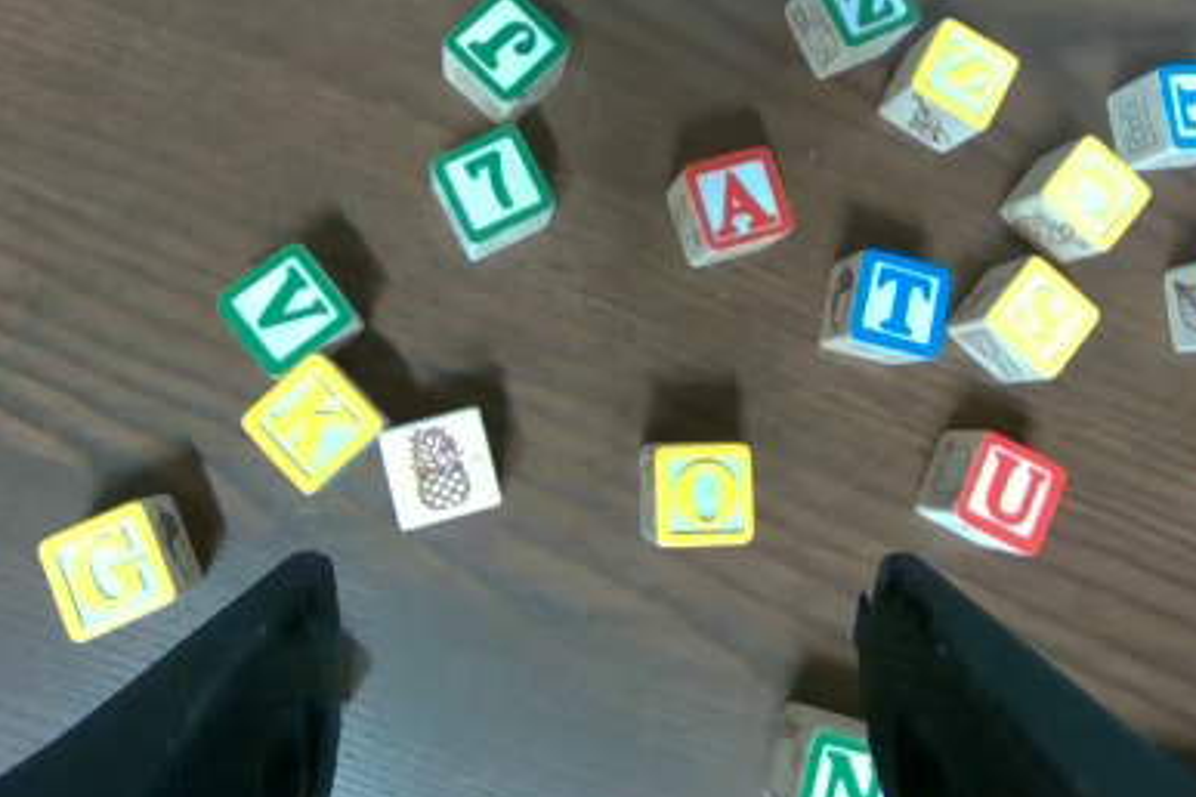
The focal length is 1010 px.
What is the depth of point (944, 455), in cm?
33.6
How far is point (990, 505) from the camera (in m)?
0.313
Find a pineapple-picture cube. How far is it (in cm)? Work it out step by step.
Pixel: (434, 452)
Endpoints: (390, 481), (489, 456)
Span in pixels = sqrt((489 - 390)**2 + (481 - 456)**2) = 102 px
Physical span ~ 2.9 cm
Depth = focal length * physical span / span in pixels = 1010 * 2.9 / 102 = 28.7 cm
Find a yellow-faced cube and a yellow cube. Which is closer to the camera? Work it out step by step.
Yellow-faced cube: pixel (1077, 199), depth ~ 33.4 cm
Yellow cube: pixel (316, 421), depth ~ 29.2 cm
Comparison: 29.2 < 33.4
Answer: yellow cube
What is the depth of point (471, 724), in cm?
31.2
